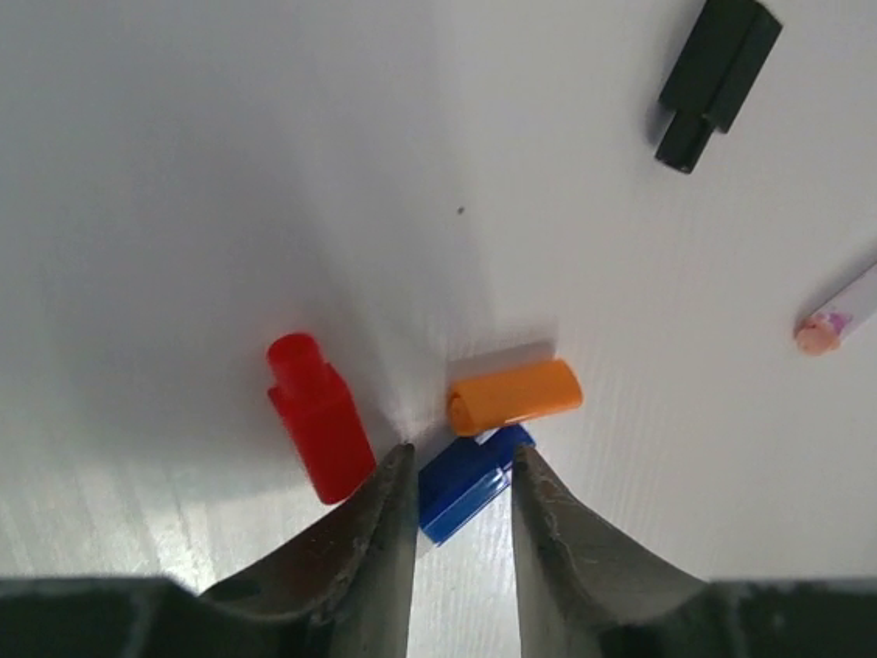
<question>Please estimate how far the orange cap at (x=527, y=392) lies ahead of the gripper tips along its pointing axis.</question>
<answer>The along-axis distance from the fingertips to the orange cap at (x=527, y=392) works out to 1.1 cm.</answer>
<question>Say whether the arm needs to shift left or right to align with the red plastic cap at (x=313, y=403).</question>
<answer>Measured against the claw, the red plastic cap at (x=313, y=403) lies left.</answer>
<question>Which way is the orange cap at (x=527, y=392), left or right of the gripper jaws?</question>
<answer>Relative to my fingers, the orange cap at (x=527, y=392) is on my right.</answer>
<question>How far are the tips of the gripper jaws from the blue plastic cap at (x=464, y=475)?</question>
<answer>The Euclidean distance from the gripper fingertips to the blue plastic cap at (x=464, y=475) is 0.6 cm.</answer>
